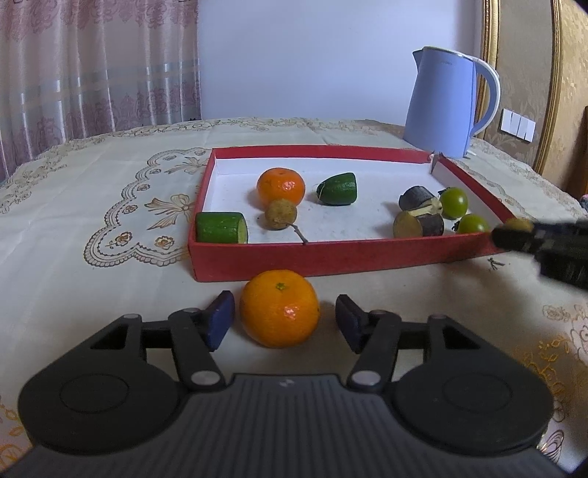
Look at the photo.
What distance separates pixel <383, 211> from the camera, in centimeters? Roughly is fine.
27 centimeters.
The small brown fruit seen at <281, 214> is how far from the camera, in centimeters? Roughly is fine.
22 centimeters.
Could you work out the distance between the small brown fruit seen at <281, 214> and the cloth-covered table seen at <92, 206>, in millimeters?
221 millimeters.
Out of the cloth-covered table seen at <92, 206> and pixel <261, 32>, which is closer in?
The cloth-covered table seen at <92, 206>.
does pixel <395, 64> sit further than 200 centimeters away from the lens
No.
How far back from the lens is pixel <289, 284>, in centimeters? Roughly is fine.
13 centimeters.
